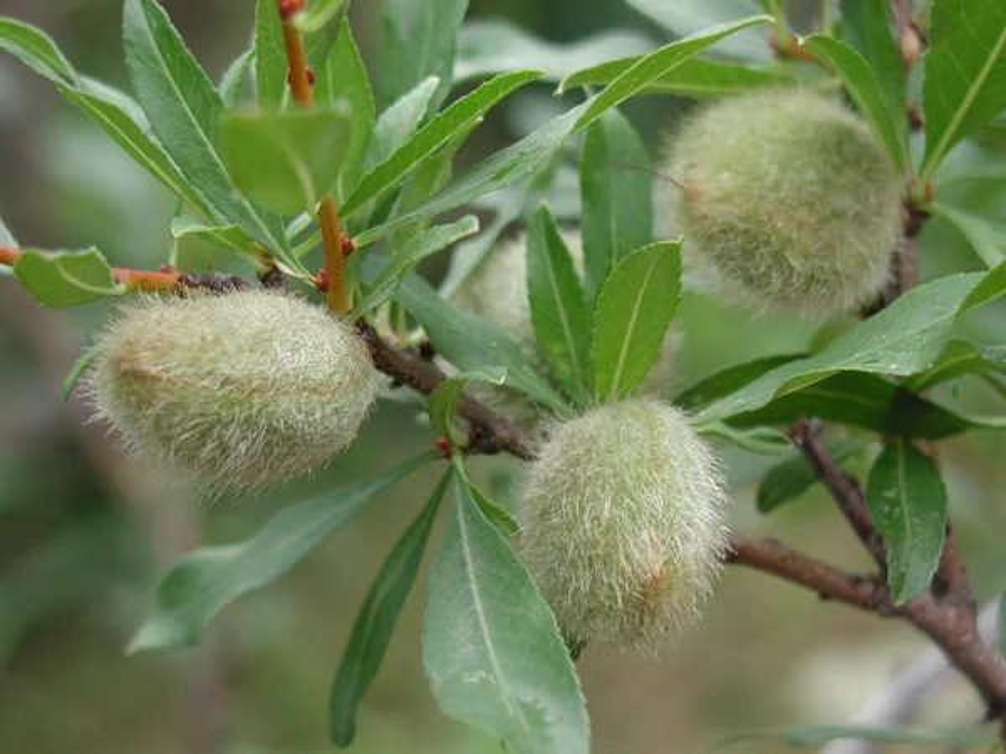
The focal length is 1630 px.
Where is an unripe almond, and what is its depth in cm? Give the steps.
Pixel: (232, 387)
Edge pixels: (91, 377), (373, 394)
Size in pixels = sqrt((373 - 91)^2 + (394 - 377)^2) = 283 px
Actual size: about 2.4 cm
Distance = focal length * actual size / size in pixels = 1630 * 2.4 / 283 = 13.8 cm
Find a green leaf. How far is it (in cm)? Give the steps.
Pixel: (552, 134)
Edge pixels: (357, 245), (767, 17)
Size in pixels = sqrt((767 - 357)^2 + (245 - 17)^2) = 469 px
Actual size: about 4.0 cm
Distance = focal length * actual size / size in pixels = 1630 * 4.0 / 469 = 13.9 cm
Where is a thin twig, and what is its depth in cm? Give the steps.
Pixel: (839, 486)
Edge pixels: (797, 421), (886, 562)
Size in pixels = sqrt((886 - 797)^2 + (562 - 421)^2) = 167 px
Actual size: about 1.7 cm
Distance = focal length * actual size / size in pixels = 1630 * 1.7 / 167 = 16.6 cm
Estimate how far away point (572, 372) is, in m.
0.162
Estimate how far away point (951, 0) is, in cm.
15.3
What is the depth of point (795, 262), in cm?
16.0
